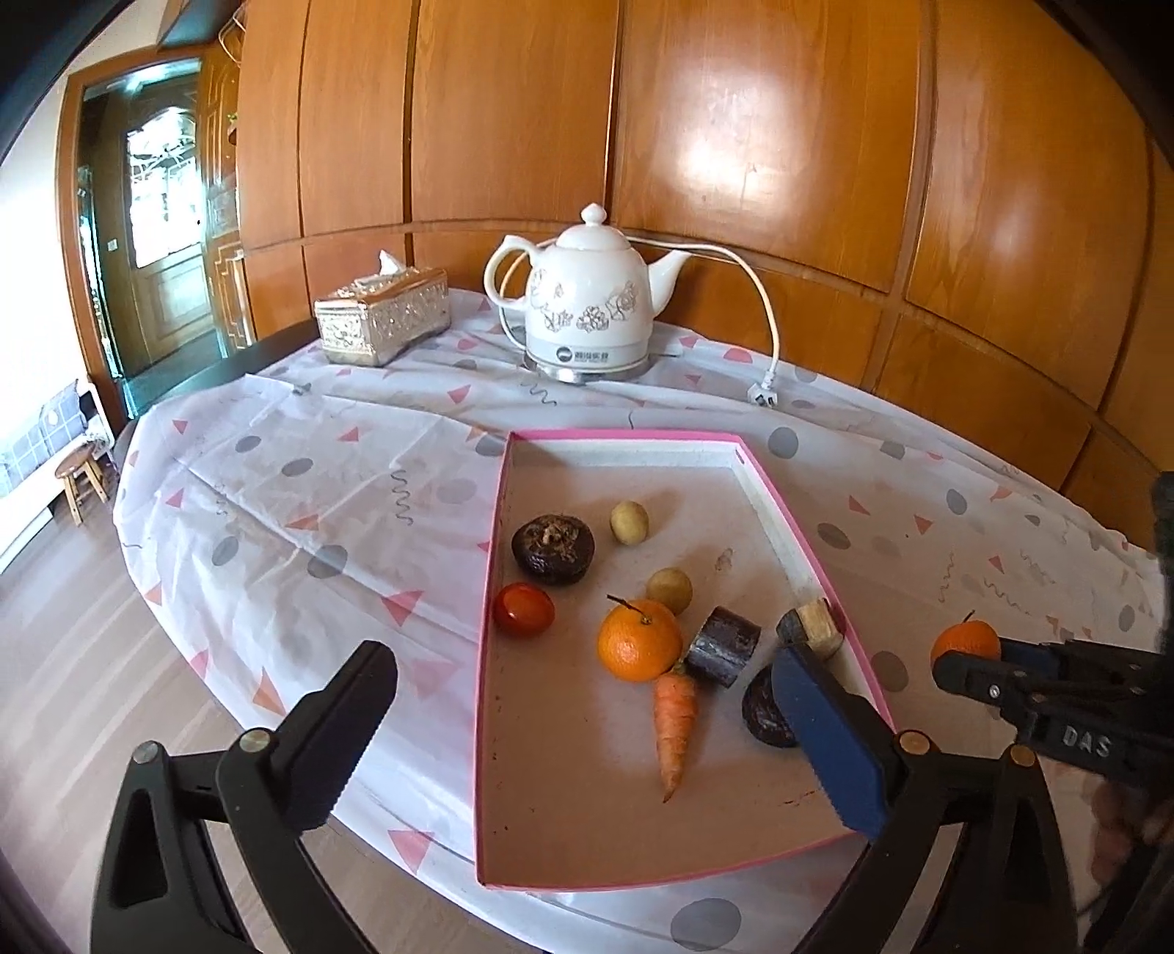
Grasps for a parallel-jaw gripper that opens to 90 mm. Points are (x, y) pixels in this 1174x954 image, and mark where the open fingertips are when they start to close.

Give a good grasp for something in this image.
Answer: [[593, 529], [662, 539]]

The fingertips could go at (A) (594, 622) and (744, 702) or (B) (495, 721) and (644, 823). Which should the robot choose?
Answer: A

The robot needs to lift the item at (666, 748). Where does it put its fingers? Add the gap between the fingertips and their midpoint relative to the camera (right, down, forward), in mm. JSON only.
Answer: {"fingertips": [[572, 640], [718, 720]], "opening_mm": 82, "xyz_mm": [28, 81, 204]}

